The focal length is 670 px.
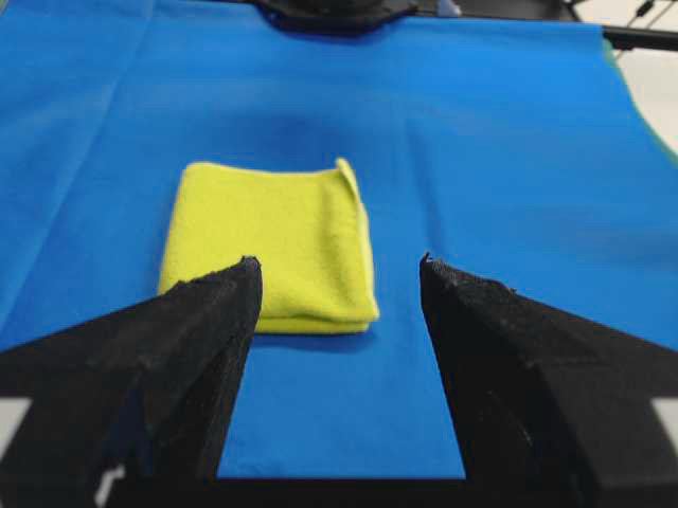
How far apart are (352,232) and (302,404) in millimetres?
136

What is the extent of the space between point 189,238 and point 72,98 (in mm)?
250

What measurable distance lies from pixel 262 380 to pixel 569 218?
11.40 inches

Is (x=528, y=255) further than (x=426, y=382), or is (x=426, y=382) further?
(x=528, y=255)

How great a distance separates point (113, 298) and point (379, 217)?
0.208 metres

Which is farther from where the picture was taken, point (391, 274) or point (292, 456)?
point (391, 274)

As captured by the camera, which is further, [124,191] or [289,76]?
[289,76]

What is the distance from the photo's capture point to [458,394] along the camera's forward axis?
129 mm

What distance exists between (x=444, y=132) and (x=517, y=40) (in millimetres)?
214

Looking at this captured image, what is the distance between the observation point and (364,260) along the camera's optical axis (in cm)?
46.4

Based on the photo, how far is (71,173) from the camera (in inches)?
21.36

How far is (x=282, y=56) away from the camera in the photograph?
2.334 ft

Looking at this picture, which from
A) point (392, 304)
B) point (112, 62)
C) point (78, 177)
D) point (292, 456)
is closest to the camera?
point (292, 456)

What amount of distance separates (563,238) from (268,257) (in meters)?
0.232

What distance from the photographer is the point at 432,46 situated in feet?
2.451

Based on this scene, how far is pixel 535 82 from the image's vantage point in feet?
2.292

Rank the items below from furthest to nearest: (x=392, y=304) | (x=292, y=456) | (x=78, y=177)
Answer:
(x=78, y=177)
(x=392, y=304)
(x=292, y=456)

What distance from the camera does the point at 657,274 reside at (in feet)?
1.639

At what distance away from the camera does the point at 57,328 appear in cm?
42.5

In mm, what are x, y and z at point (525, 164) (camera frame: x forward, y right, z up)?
(594, 175, 75)

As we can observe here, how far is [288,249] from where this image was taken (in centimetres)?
47.2

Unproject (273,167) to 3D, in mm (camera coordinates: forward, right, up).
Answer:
(566, -44, 69)

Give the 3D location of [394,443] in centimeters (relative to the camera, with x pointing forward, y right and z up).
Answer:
(38.2, 3.8, -11.0)
